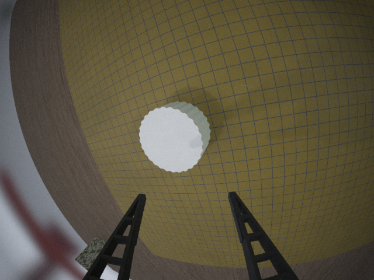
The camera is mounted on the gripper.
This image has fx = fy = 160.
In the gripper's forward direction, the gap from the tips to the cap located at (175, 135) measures 1.6 in.
